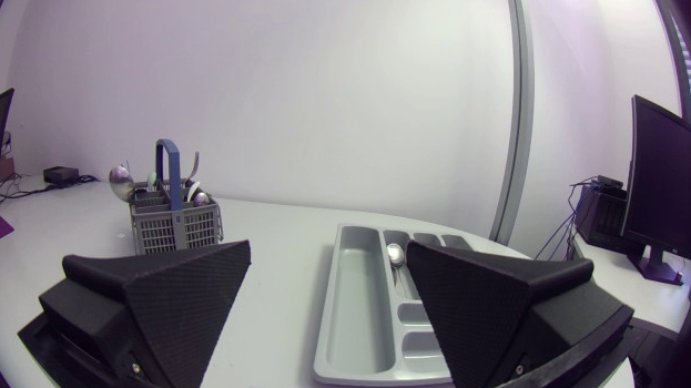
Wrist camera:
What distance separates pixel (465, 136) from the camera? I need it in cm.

81.2 centimeters

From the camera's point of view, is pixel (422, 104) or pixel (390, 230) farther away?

pixel (422, 104)

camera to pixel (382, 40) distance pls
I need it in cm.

70.1 centimeters

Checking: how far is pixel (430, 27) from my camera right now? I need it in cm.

69.7 centimeters

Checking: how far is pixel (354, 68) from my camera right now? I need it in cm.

72.0 centimeters

